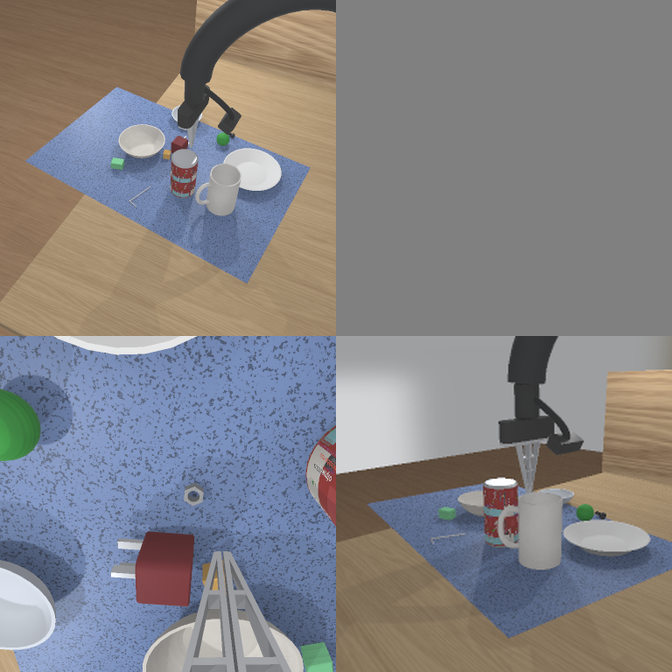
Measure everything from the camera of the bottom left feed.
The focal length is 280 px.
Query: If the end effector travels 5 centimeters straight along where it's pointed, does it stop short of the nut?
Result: yes
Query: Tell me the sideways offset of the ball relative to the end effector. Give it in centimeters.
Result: left by 10.9 centimeters
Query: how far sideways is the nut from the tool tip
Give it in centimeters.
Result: left by 1.7 centimeters
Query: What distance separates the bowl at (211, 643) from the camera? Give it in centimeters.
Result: 26.6 centimeters
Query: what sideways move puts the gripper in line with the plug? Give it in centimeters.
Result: left by 3.6 centimeters
